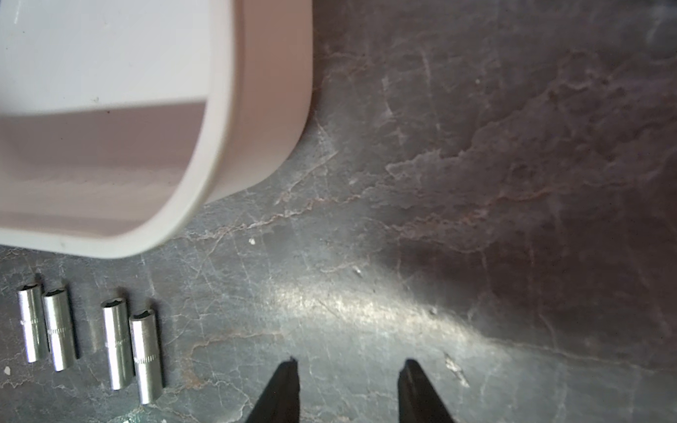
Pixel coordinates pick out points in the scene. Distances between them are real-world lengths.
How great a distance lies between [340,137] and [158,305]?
13.6 cm

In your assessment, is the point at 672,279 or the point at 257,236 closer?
the point at 672,279

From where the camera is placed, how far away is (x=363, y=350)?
142 millimetres

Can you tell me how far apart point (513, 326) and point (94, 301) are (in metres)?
0.228

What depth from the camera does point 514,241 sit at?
0.113 m

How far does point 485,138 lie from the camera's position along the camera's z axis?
110 millimetres

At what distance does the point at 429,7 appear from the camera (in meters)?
0.109

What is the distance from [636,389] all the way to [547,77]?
0.097 metres

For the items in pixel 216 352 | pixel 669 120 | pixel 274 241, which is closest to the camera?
pixel 669 120

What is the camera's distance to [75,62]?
0.172m

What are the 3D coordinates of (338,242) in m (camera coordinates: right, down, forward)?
(0.000, 0.011, 0.138)

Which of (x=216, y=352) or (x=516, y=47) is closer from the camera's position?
(x=516, y=47)

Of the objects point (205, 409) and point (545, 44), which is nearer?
point (545, 44)

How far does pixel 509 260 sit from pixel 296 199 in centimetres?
8.4

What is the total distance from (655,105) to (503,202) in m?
0.047

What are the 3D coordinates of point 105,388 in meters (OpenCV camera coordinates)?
(-0.147, 0.104, 0.217)

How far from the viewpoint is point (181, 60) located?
0.147 metres

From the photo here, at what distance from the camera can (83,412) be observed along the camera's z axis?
0.232m

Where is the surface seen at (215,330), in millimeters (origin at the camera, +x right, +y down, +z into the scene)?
(-62, 56, 173)

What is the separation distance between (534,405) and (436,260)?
0.058m

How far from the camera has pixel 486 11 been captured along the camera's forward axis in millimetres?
103

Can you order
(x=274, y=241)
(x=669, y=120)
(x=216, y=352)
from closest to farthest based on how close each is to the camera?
(x=669, y=120) → (x=274, y=241) → (x=216, y=352)

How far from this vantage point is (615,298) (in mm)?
105
